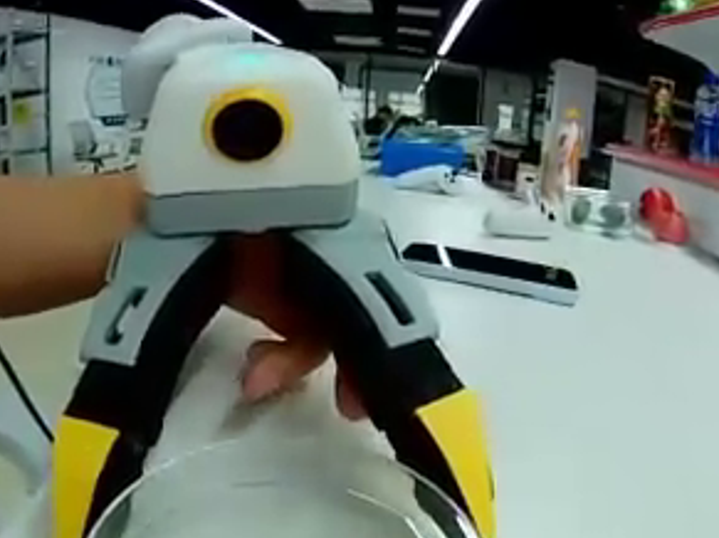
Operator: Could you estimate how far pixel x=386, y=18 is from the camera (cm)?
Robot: 598.0 centimetres
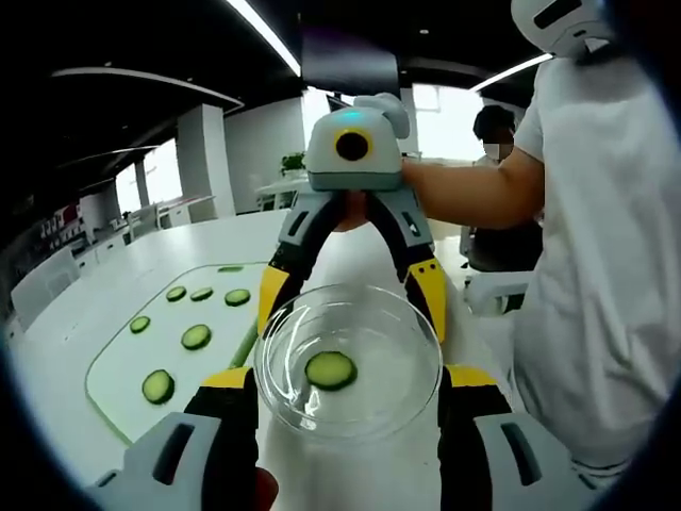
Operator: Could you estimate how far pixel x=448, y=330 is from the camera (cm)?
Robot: 16.7 centimetres
